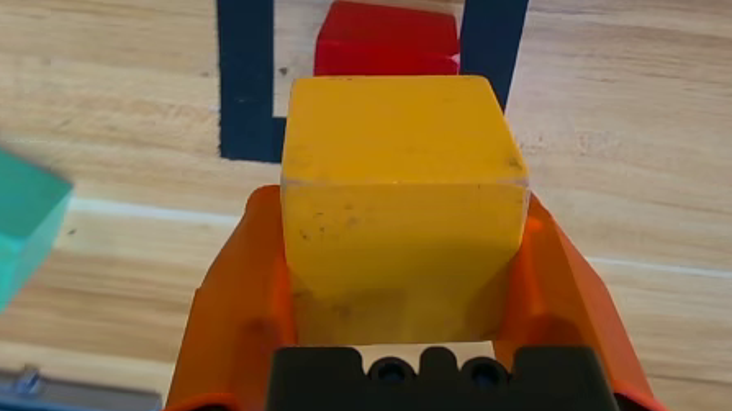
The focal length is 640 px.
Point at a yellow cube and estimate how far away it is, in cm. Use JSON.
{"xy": [402, 194], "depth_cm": 10.8}
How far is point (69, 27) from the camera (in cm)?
22.2
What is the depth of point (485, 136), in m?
0.12
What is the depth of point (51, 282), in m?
0.29
